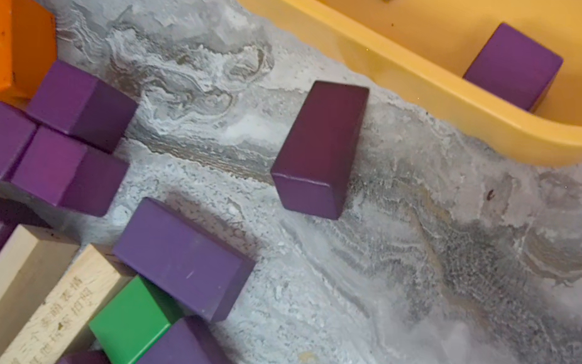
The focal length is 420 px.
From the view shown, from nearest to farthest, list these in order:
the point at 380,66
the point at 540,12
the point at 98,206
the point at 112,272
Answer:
the point at 380,66 → the point at 540,12 → the point at 112,272 → the point at 98,206

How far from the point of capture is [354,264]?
0.635ft

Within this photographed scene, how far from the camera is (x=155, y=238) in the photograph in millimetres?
213

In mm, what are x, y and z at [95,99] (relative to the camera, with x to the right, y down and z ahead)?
(-92, -37, 230)

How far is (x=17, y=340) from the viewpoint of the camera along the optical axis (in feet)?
0.736

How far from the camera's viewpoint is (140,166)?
245mm

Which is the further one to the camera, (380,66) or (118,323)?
(118,323)

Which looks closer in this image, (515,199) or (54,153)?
(515,199)

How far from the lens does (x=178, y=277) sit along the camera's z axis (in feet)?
0.674

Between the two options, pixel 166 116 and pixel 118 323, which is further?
pixel 166 116

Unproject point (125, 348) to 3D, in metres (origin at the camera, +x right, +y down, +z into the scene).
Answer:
(-0.072, 0.070, 0.206)

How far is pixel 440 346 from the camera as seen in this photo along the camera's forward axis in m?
0.172

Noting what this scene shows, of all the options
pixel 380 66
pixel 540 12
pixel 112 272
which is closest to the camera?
pixel 380 66

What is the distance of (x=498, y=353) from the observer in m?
0.163

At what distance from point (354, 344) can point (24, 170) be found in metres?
0.173

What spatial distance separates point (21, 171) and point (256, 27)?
13.1cm

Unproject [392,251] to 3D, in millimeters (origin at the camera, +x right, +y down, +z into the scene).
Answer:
(48, 30, 189)

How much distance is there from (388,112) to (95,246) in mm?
154

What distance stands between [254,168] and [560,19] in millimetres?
163

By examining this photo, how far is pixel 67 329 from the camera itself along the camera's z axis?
217mm

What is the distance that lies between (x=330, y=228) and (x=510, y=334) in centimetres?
9.1

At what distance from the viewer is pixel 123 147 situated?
0.822ft

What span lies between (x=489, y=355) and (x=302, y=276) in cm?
8.9
